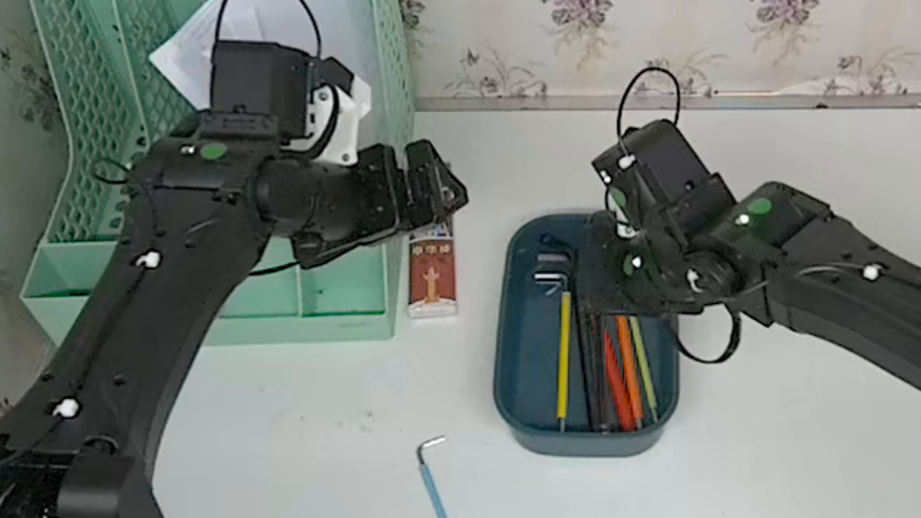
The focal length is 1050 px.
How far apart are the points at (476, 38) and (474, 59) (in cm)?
2.9
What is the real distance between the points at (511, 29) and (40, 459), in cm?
81.9
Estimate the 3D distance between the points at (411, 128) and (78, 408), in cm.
75.0
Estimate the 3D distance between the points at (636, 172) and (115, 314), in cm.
33.1
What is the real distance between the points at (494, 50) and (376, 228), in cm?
50.4
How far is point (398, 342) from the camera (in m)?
1.037
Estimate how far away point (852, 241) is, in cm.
62.7
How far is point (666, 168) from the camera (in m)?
0.696
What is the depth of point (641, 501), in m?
0.923
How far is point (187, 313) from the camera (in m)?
0.549
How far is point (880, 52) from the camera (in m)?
1.247
